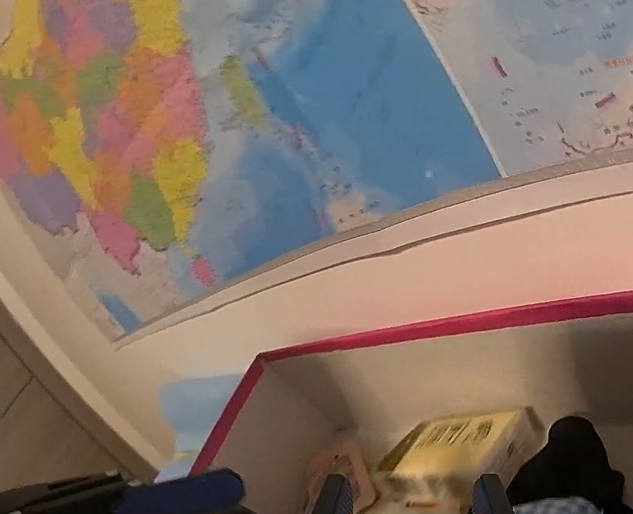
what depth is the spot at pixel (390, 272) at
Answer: The camera is 10.2 in from the spot at pixel (390, 272).
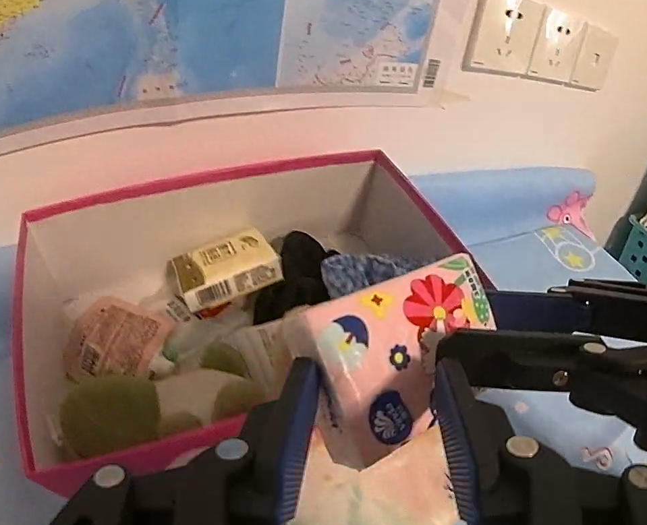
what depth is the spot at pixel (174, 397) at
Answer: The camera is 8.0 in from the spot at pixel (174, 397).
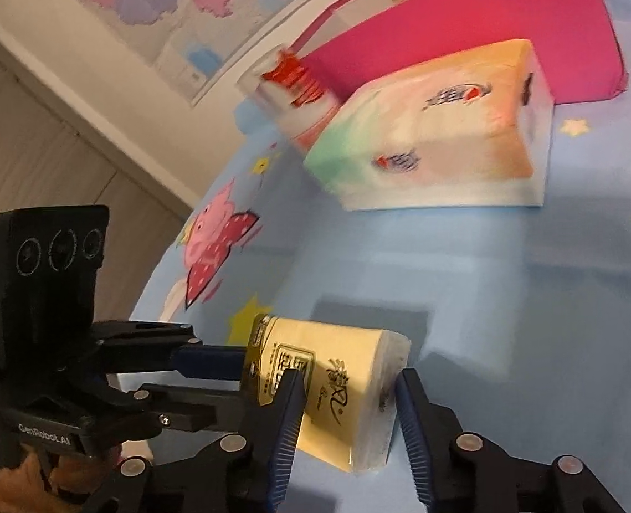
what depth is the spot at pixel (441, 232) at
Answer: The camera is 6.4 in from the spot at pixel (441, 232).
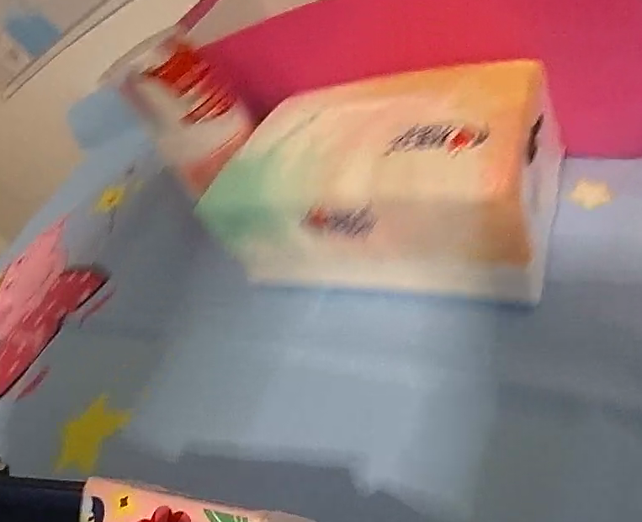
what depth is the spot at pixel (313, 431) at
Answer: The camera is 6.5 in from the spot at pixel (313, 431).
